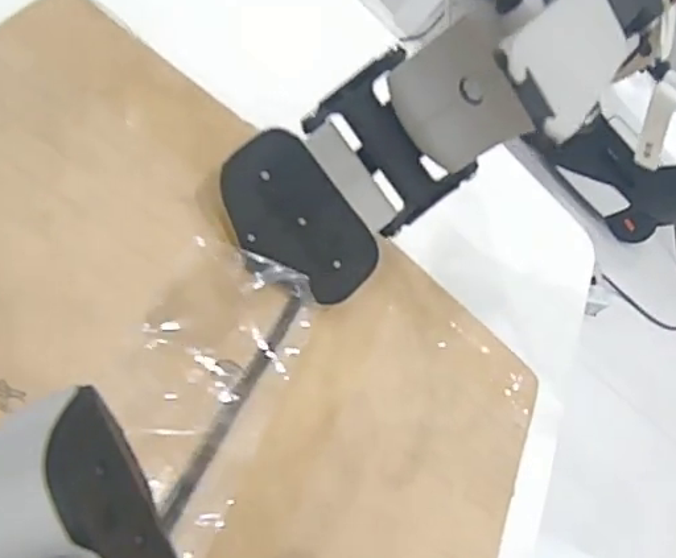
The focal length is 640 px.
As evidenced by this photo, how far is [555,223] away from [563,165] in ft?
4.303

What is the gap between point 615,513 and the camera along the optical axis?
151.5 cm

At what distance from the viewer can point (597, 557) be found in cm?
142.7

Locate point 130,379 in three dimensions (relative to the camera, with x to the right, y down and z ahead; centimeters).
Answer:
(-5.8, 2.8, 18.2)

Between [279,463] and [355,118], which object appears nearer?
[279,463]

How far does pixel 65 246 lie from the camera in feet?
0.630

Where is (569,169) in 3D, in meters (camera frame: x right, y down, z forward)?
(0.676, -0.322, 1.865)

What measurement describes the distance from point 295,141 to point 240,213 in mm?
30

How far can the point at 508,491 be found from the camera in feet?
0.797

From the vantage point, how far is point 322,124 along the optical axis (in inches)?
8.79

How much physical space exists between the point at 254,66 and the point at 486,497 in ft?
1.278

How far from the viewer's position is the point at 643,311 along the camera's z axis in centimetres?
195.9

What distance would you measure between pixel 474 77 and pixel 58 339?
14.2 cm

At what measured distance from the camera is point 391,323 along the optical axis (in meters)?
0.244

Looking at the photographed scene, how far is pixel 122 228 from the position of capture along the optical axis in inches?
8.01

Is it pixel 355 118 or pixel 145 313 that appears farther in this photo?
pixel 355 118

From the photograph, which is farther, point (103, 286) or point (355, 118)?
point (355, 118)

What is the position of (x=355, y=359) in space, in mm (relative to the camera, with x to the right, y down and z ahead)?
(7, 29, 228)

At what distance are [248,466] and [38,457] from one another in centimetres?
10.8

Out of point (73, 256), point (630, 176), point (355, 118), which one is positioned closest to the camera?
point (73, 256)

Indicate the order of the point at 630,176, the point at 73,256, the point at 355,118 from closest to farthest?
the point at 73,256
the point at 355,118
the point at 630,176

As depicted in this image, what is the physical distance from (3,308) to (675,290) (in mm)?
2320

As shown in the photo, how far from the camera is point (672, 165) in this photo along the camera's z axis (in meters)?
1.711
